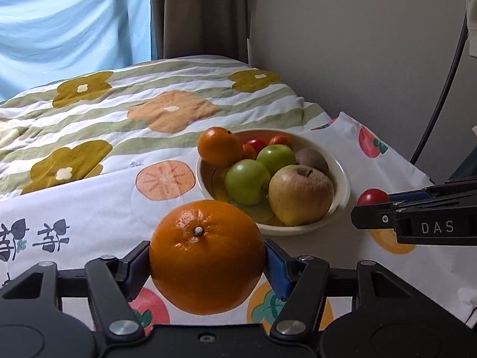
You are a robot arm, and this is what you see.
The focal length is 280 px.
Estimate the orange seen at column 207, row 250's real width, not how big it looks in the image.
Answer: Roughly 5.4 centimeters.
